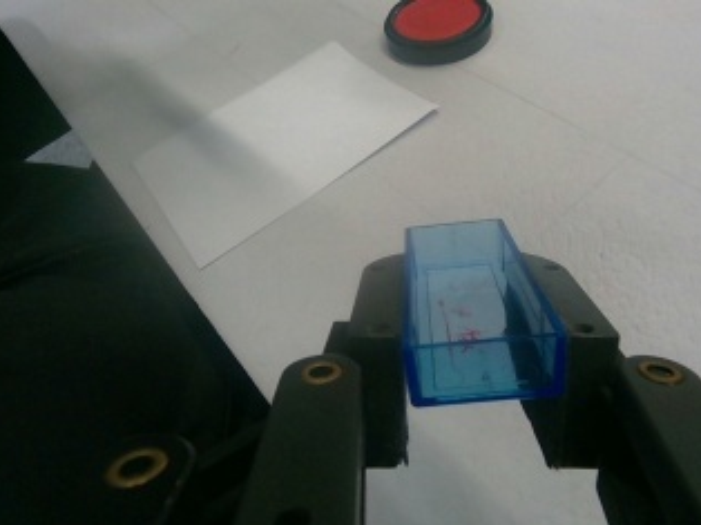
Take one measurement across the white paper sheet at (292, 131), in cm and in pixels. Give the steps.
True size ~ 14.8 cm
Endpoints: (169, 214), (379, 74)
Apparent size = sqrt((379 - 169)**2 + (214 - 74)**2) = 252 px
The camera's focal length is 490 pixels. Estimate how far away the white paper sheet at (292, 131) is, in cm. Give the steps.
Distance from the camera = focal length * true size / apparent size = 490 * 14.8 / 252 = 28.8 cm
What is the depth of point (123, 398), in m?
0.217
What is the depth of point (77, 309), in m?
0.247
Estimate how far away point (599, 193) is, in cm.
22.6
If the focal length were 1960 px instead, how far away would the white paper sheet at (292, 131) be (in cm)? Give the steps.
Distance from the camera = focal length * true size / apparent size = 1960 * 14.8 / 252 = 115.1 cm
